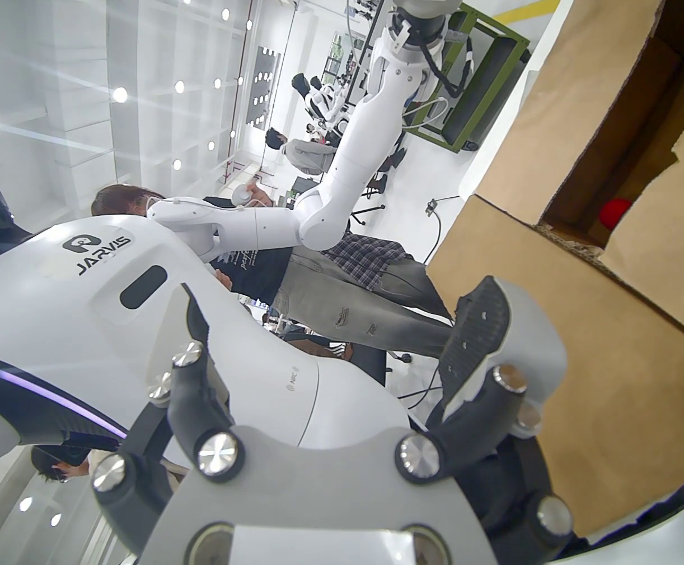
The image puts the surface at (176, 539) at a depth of 4.5 cm.
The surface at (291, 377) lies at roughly 37.9 cm from the camera.
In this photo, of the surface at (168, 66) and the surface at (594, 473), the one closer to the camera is the surface at (594, 473).
